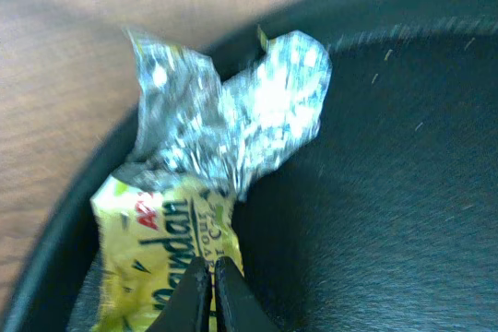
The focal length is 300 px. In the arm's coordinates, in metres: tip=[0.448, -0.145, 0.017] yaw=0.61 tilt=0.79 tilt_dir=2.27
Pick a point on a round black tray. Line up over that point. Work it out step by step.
Round black tray: pixel (369, 225)
Where the gripper would land: (214, 272)
Gap right in the image ≈ 0.059 m
Gap up in the image ≈ 0.017 m
Image right, in the arm's axes = (cos(yaw), sin(yaw)) = (cos(0.61), sin(0.61)) = (0.820, 0.573)
Image up, in the arm's axes = (-sin(yaw), cos(yaw)) = (-0.573, 0.820)
Move = gap right · image right + gap up · image up = 0.059 · (0.820, 0.573) + 0.017 · (-0.573, 0.820) = (0.039, 0.048) m
Target = tip + move = (0.448, -0.145) + (0.039, 0.048) = (0.487, -0.097) m
Distance to move = √(0.039² + 0.048²) = 0.062 m
Lined up before moving (within 0.02 m)? 0.062 ≥ 0.02, so no
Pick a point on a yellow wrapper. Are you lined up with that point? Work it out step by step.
Yellow wrapper: pixel (166, 227)
Where the gripper would land: (214, 272)
Gap right in the image ≈ -0.014 m
Gap up in the image ≈ 0.015 m
Image right, in the arm's axes = (cos(yaw), sin(yaw)) = (cos(0.61), sin(0.61)) = (0.820, 0.573)
Image up, in the arm's axes = (-sin(yaw), cos(yaw)) = (-0.573, 0.820)
Move = gap right · image right + gap up · image up = -0.014 · (0.820, 0.573) + 0.015 · (-0.573, 0.820) = (-0.020, 0.004) m
Target = tip + move = (0.448, -0.145) + (-0.020, 0.004) = (0.428, -0.141) m
Distance to move = √((-0.020)² + 0.004²) = 0.02040 m
Lined up (within 0.02 m)? 0.02040 ≥ 0.02, so no
